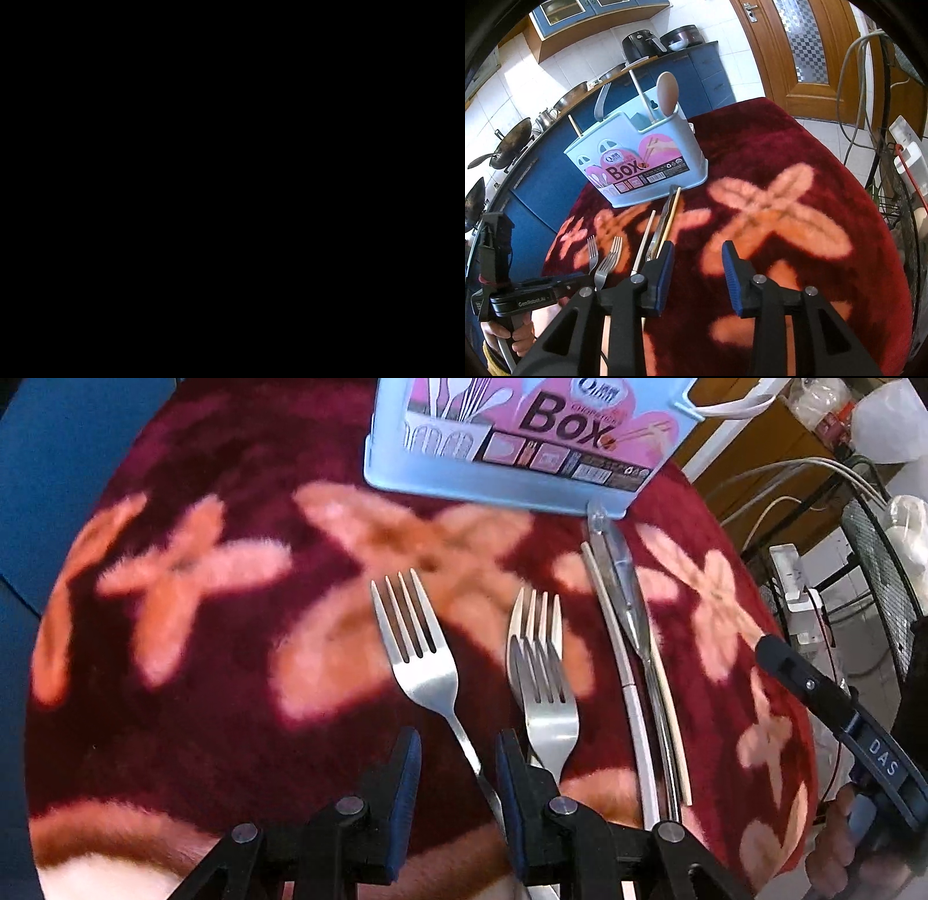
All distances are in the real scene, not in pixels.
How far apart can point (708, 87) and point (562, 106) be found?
97.5cm

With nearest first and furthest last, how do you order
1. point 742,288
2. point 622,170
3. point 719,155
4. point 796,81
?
point 742,288 < point 622,170 < point 719,155 < point 796,81

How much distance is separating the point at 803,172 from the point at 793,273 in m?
0.131

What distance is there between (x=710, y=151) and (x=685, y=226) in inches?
6.05

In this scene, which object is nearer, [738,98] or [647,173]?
[647,173]

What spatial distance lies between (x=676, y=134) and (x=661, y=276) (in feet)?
0.546

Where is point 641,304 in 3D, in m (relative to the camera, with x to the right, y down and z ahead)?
(-0.023, 0.043, 0.063)

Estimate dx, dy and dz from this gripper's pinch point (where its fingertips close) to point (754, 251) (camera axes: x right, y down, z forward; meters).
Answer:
(0.050, 0.008, 0.018)

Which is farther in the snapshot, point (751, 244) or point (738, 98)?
point (738, 98)

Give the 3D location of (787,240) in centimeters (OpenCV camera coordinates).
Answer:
(8.0, 3.6, 14.0)

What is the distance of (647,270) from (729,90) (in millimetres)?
1625

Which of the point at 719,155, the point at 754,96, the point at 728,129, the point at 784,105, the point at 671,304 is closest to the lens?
the point at 671,304

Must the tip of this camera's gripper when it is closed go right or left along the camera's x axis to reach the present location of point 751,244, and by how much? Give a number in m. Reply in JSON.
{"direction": "right", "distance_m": 0.048}

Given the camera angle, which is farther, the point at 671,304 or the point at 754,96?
the point at 754,96

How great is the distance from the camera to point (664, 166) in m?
0.230

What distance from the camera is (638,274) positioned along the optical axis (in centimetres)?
7.9

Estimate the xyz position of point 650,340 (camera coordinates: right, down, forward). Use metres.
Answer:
(-0.043, 0.128, 0.122)

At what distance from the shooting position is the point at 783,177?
20.0 cm

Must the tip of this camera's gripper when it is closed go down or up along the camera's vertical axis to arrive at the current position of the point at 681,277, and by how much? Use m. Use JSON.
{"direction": "down", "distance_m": 0.037}

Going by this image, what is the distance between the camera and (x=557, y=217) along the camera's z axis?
567mm

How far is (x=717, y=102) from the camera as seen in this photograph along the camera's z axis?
1.232 m

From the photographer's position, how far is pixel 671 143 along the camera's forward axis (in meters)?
0.206

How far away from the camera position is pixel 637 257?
0.620 feet

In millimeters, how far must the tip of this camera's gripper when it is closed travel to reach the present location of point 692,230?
66

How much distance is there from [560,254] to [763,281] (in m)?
0.365

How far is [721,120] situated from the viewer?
0.370 metres

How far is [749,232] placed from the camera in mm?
165
